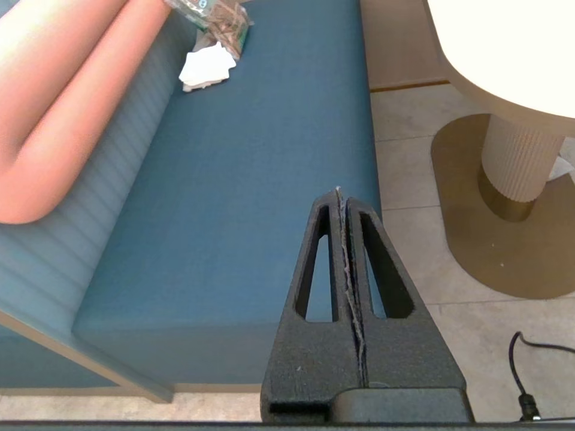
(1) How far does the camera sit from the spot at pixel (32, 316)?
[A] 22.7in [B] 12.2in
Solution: [A]
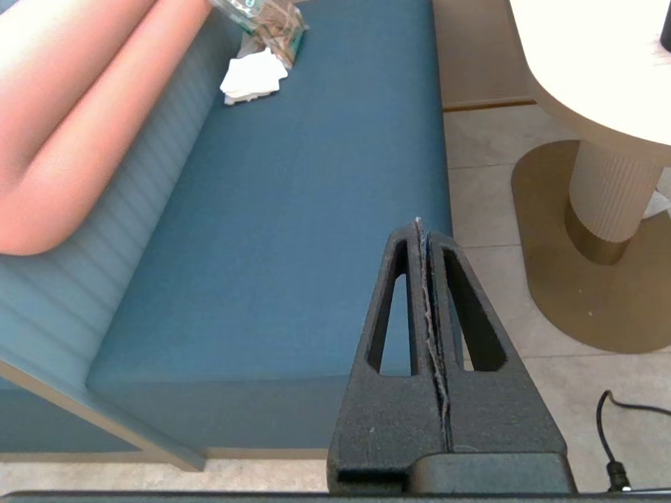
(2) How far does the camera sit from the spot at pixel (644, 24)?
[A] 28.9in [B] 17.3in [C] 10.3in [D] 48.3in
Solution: [B]
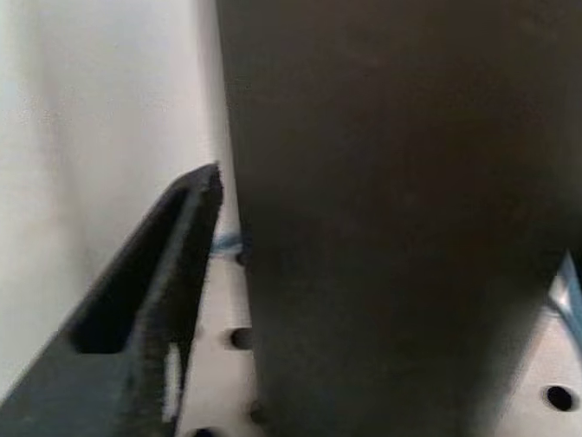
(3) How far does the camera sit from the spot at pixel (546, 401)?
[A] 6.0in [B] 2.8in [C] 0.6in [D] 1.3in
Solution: [A]
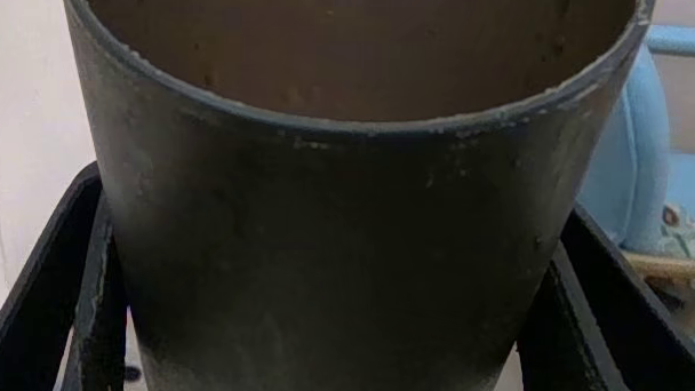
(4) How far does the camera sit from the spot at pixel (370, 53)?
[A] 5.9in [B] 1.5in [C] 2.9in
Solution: [A]
